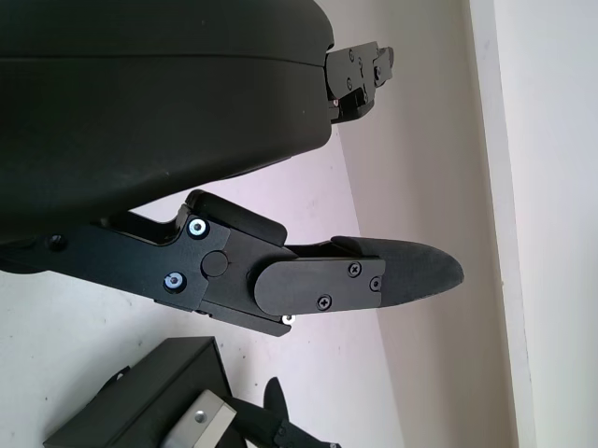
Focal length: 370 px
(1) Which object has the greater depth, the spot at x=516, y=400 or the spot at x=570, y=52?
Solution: The more distant is the spot at x=516, y=400.
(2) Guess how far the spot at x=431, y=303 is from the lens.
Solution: Around 21.4 inches.
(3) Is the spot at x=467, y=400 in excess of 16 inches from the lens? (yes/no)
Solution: Yes.
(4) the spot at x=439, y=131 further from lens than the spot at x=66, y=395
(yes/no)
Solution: Yes.
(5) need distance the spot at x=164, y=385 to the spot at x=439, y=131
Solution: 17.4 inches or so.
